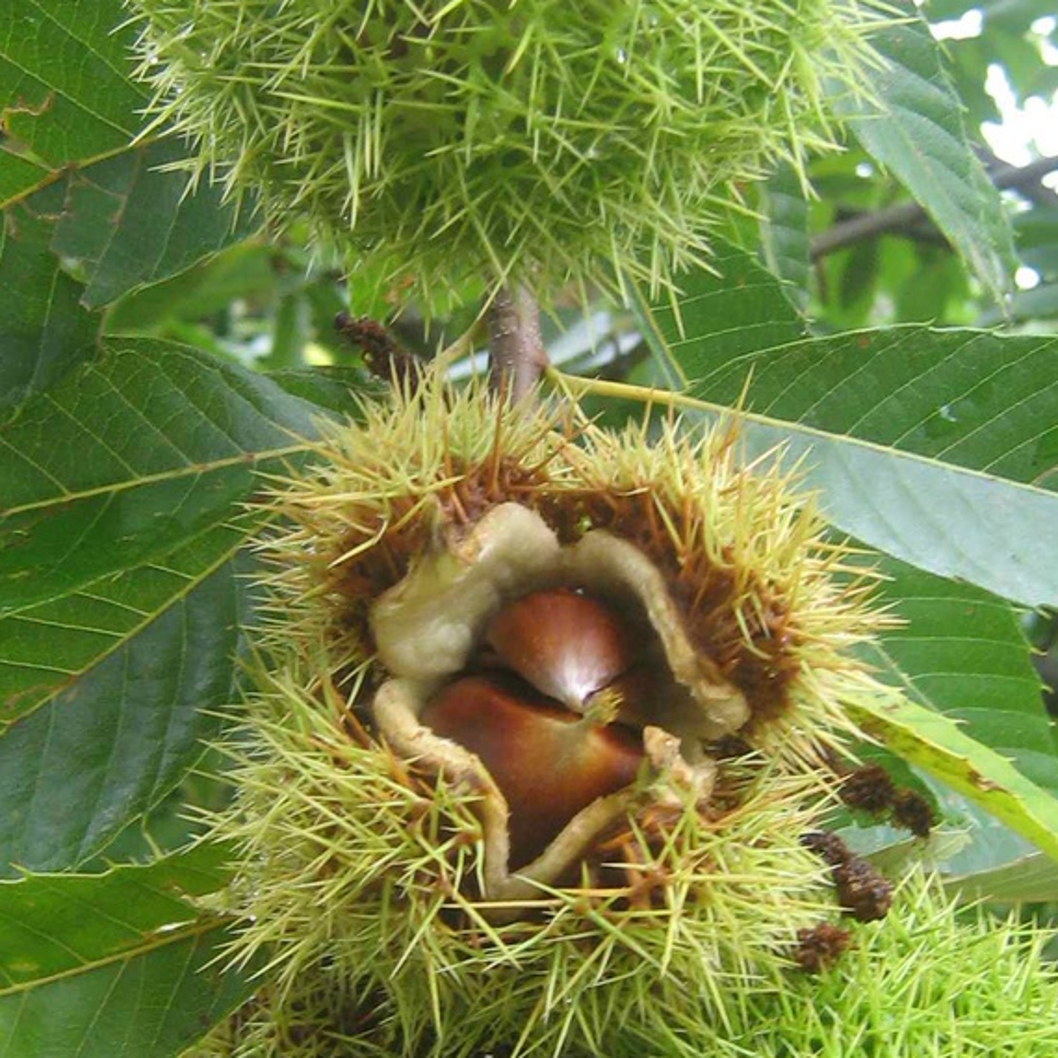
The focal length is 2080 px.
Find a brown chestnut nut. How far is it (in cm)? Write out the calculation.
Location: (533, 754)
Endpoints: (440, 693), (607, 795)
Span in the image = sqrt((607 - 440)**2 + (795 - 693)**2) = 196 px
Actual span ~ 2.2 cm
Distance = focal length * actual span / span in the image = 2080 * 2.2 / 196 = 23.3 cm
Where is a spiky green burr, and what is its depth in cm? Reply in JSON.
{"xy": [431, 821], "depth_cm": 22.3}
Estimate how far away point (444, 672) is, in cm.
24.2
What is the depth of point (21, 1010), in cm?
26.3
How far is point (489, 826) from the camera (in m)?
0.226
